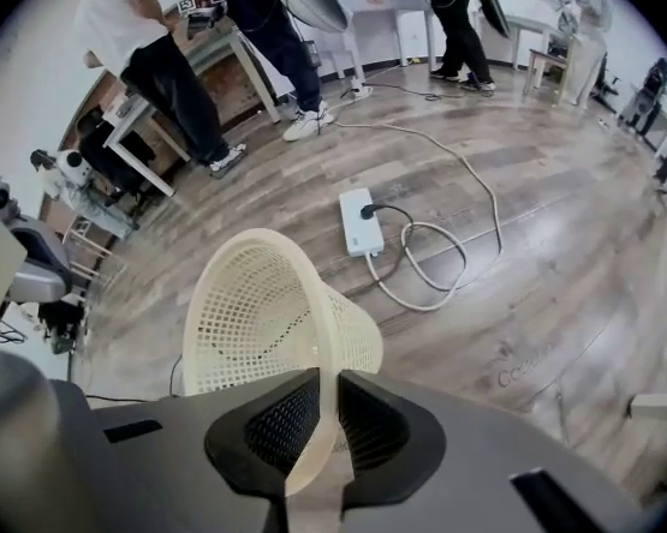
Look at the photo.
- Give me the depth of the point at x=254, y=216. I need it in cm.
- approximately 67.3 centimetres
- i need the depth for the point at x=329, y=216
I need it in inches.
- approximately 21.8 inches
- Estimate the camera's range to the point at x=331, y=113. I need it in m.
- approximately 0.942 metres
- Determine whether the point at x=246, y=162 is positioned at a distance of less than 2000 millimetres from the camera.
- yes
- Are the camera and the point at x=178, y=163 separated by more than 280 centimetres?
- no
